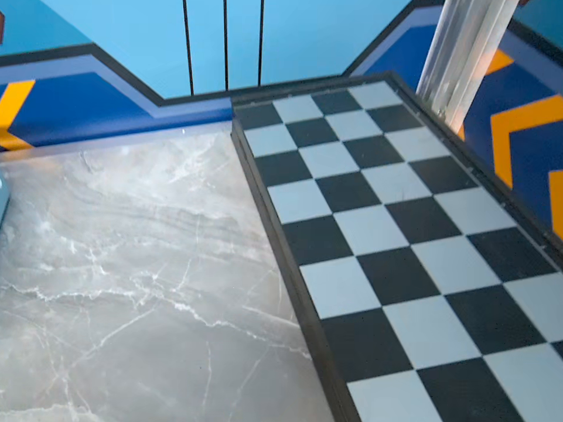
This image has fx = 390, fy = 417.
the spot at pixel (x=398, y=254) depth estimate (centimetres): 26.4
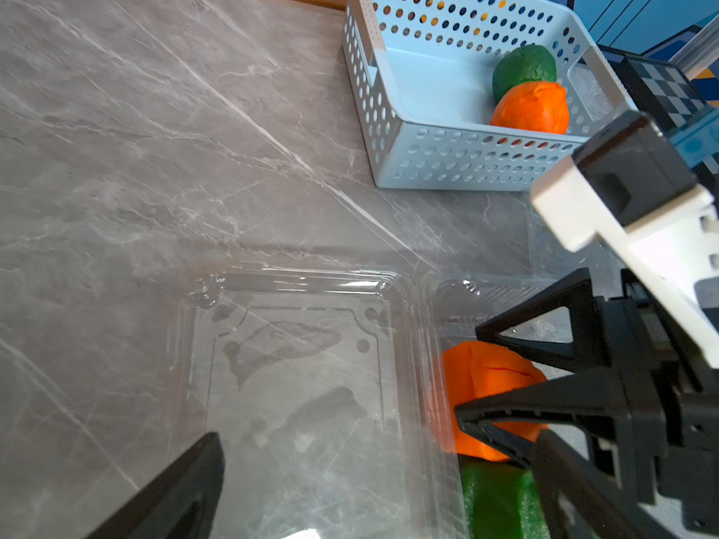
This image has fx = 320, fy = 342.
the spot at pixel (x=610, y=100) depth estimate (centimetres): 33.7
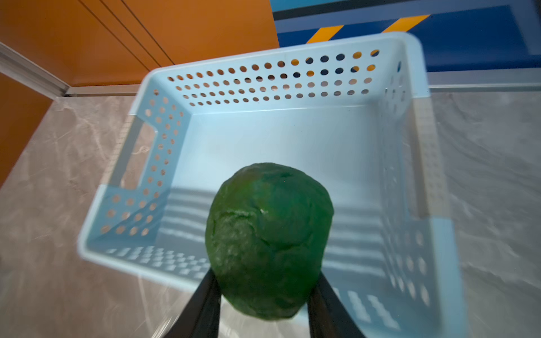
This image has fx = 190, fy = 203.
the spot at pixel (x=457, y=298) depth estimate (centimetres): 10.1
